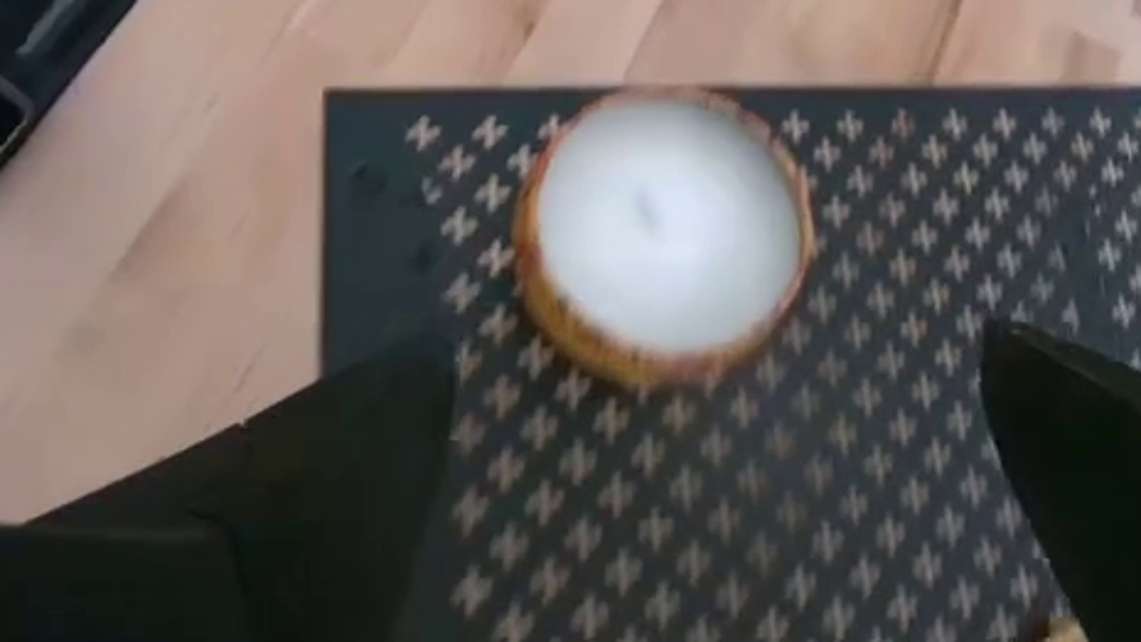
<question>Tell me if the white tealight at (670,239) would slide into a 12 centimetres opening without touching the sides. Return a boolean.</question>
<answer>true</answer>
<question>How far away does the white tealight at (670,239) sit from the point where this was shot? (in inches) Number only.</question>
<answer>6.4</answer>
